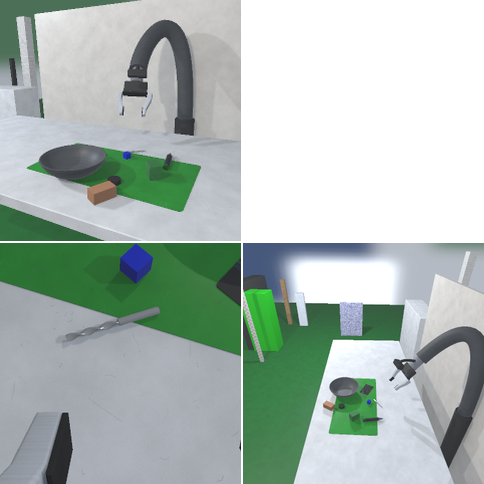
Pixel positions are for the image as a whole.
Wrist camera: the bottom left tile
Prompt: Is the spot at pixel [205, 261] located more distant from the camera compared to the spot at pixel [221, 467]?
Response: Yes.

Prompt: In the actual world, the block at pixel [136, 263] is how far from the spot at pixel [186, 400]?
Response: Roughly 10.5 cm.

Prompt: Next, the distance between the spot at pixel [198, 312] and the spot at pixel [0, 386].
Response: Roughly 15.4 cm.

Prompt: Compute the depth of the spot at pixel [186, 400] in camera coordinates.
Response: Roughly 23.0 cm.

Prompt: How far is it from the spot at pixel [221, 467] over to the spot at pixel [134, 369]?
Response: Roughly 8.8 cm.

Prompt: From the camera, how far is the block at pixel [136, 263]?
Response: Roughly 23.5 cm.

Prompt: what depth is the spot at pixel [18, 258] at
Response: Roughly 25.4 cm.

